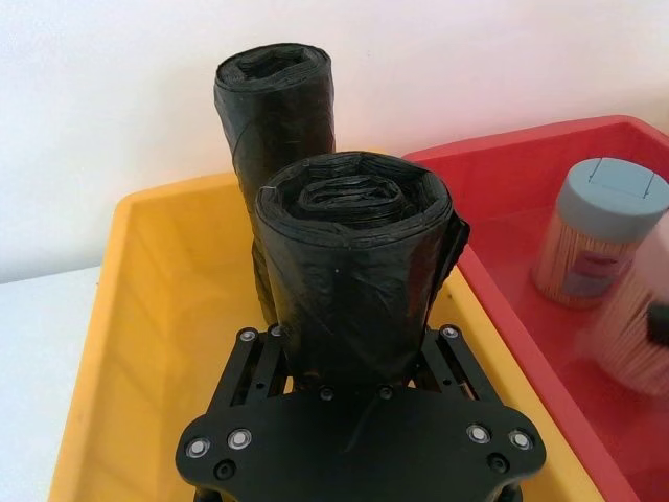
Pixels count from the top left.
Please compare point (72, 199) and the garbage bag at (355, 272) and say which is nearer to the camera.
garbage bag at (355, 272)
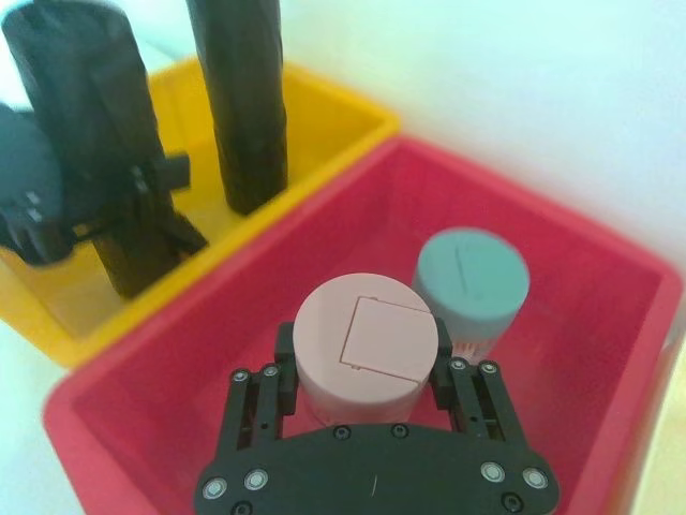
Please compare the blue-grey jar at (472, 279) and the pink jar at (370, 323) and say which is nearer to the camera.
pink jar
